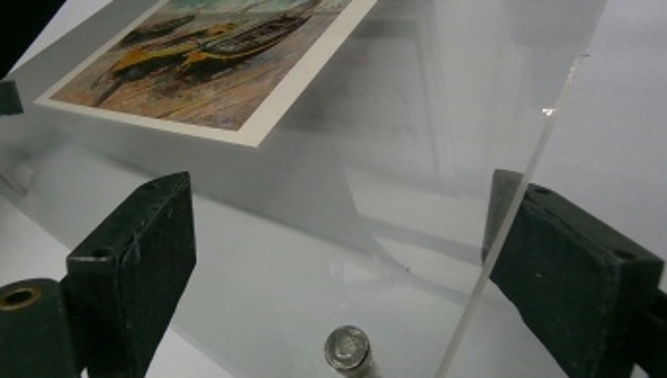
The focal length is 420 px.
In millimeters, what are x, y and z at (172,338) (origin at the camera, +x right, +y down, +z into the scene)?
(-67, 62, 173)

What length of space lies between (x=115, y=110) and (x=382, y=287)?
13.9 cm

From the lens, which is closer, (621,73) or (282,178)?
(621,73)

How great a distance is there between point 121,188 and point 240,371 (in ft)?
0.457

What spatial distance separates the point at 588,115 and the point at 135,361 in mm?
146

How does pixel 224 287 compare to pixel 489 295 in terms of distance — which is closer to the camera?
pixel 489 295

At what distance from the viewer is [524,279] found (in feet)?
0.288

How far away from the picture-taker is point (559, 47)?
15.7cm

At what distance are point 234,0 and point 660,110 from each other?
0.193 meters

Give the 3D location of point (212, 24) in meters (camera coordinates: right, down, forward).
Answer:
(-0.062, -0.084, 0.210)

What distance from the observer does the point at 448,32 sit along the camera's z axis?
0.601 feet

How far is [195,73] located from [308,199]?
0.243ft

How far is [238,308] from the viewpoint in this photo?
165 millimetres

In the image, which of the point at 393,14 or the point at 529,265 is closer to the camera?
the point at 529,265

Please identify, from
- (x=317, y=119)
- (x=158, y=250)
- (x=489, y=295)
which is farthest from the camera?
(x=317, y=119)

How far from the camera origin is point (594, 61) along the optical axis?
14.9 cm

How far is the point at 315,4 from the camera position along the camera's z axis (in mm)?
185

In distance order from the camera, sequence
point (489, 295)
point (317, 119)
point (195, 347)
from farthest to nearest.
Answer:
point (317, 119)
point (195, 347)
point (489, 295)

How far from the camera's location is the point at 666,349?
6.4 cm

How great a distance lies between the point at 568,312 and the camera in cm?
7.6

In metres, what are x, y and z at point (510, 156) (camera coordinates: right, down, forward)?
(0.055, -0.010, 0.136)

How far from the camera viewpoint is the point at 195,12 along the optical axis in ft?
0.756
